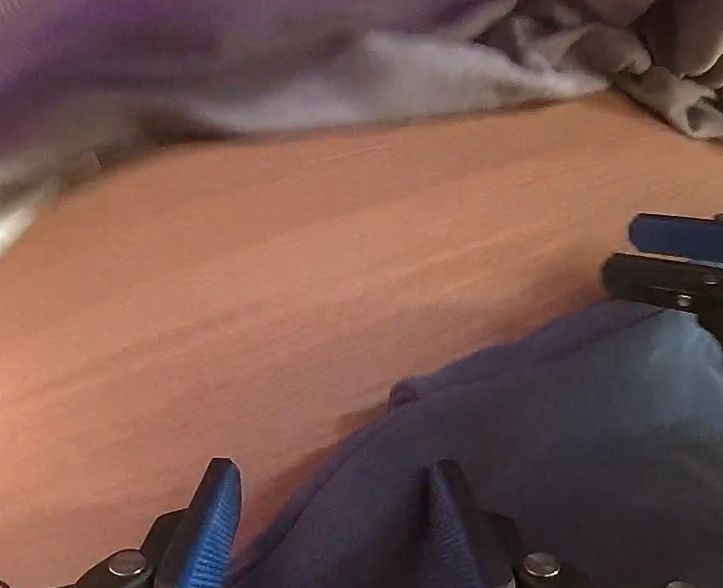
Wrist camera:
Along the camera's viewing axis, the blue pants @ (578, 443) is 6.3 in out.
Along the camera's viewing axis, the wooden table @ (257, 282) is 7.6 in out.
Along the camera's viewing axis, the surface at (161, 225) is 7.9 in out.
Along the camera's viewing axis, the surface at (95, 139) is 8.1 in out.
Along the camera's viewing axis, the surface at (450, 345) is 7.6 in out.
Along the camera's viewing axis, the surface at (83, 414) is 6.0 in out.
